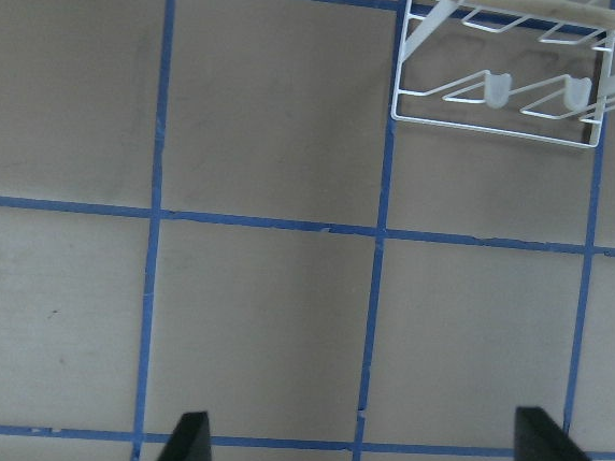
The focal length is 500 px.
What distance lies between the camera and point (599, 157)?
0.547 m

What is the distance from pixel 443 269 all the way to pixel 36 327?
17.08 inches

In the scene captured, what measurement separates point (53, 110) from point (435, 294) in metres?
0.442

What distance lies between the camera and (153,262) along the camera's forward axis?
20.68 inches

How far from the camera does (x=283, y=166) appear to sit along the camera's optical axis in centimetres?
52.8

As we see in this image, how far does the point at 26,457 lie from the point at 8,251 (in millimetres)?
218

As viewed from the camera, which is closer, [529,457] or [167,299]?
[529,457]

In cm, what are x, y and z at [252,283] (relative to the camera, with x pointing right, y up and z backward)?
(-5.9, -5.6, -53.2)

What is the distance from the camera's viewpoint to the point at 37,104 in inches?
20.11

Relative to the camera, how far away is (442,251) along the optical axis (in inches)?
21.36

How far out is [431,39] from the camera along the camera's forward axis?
529 millimetres

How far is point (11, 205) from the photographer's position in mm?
514

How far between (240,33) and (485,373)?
1.482 feet

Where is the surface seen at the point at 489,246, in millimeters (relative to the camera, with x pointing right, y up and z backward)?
(201, -18, -545)

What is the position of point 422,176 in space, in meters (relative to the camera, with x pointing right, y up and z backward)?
(0.123, 0.058, -0.537)

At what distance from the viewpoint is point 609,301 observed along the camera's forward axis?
1.826 ft

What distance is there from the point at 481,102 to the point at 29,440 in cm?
59.7

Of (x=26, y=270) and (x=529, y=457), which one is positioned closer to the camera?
(x=529, y=457)

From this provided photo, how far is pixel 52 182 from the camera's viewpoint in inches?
20.29

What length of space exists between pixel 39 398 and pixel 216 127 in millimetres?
338
